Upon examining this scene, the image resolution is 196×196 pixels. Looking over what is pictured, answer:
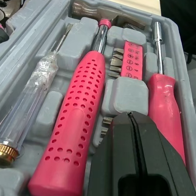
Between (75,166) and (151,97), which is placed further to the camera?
(151,97)

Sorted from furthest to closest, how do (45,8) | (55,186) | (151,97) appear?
(45,8), (151,97), (55,186)

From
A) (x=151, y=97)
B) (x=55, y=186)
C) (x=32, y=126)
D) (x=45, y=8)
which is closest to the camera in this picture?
(x=55, y=186)

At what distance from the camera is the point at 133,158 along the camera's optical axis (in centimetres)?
5.9

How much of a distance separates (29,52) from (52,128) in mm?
53

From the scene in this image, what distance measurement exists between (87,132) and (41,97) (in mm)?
34

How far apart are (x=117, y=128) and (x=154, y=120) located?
0.038 meters

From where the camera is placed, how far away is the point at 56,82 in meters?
0.118

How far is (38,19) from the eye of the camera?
145 millimetres

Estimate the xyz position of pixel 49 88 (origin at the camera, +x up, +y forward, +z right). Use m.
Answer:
(0.005, 0.113, -0.028)

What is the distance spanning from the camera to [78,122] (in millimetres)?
93

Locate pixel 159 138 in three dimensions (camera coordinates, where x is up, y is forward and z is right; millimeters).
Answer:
(-15, 67, 23)

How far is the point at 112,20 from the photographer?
0.582 feet

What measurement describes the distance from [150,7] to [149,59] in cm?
15.4

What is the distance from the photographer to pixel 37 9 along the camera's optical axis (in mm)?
157

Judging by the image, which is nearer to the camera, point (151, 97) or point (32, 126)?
point (32, 126)

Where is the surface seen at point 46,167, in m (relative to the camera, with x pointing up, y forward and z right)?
(-0.028, 0.077, -0.021)

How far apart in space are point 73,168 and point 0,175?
0.028 meters

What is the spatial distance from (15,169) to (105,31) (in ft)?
0.418

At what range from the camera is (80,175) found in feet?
0.269

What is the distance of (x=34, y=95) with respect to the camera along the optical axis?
0.105 meters

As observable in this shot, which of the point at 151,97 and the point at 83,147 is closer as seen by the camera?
the point at 83,147

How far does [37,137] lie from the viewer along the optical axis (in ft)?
0.318
